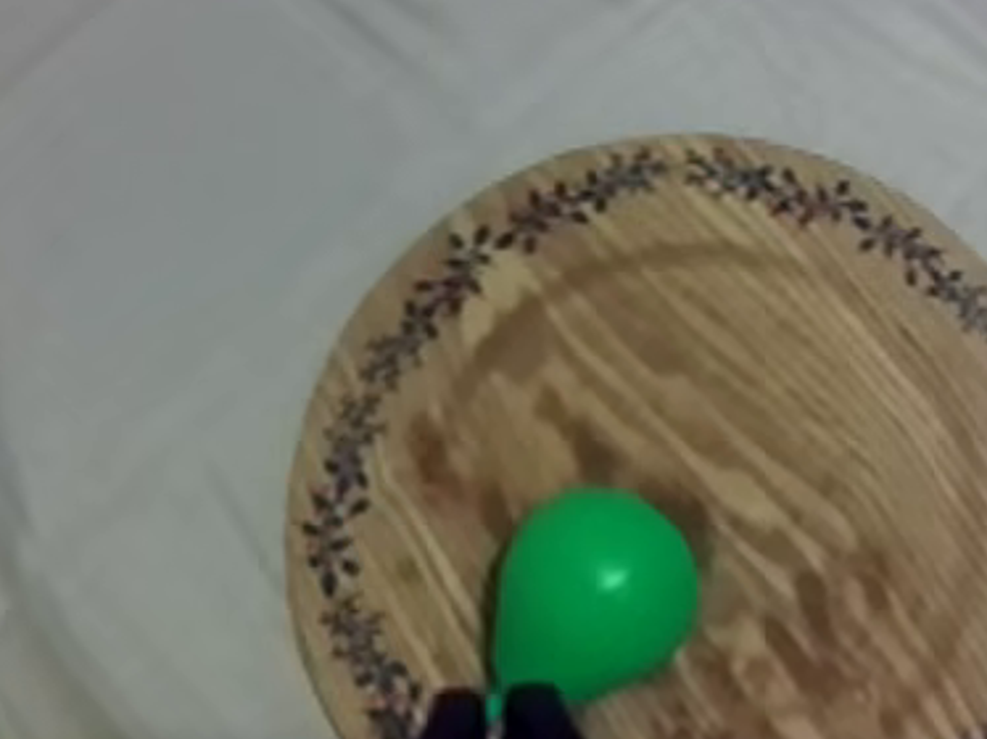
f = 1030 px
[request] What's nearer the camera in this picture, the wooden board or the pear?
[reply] the pear
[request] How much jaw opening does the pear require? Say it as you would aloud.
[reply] seven centimetres
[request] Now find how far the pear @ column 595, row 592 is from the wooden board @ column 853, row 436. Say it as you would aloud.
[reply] fourteen centimetres
